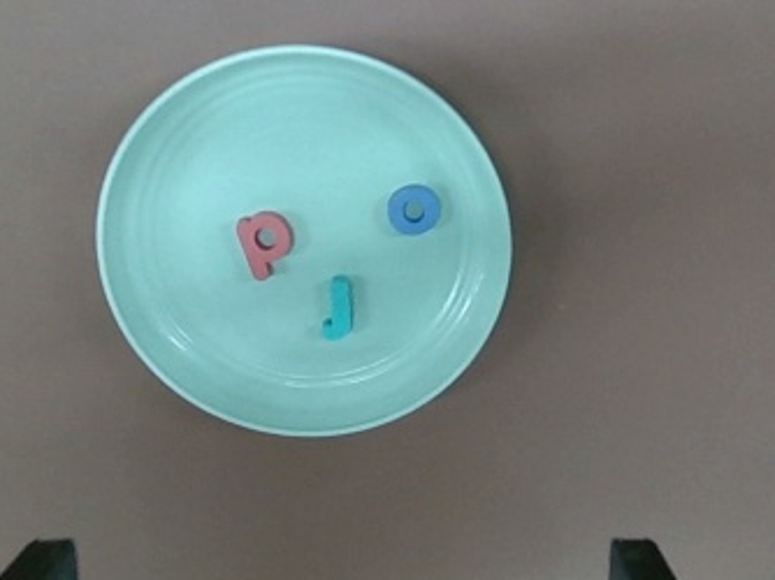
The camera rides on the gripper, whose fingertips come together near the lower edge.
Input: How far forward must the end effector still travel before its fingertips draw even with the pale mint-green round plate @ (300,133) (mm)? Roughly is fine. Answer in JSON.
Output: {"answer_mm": 274}
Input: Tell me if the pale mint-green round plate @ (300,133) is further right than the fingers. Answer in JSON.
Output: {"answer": false}
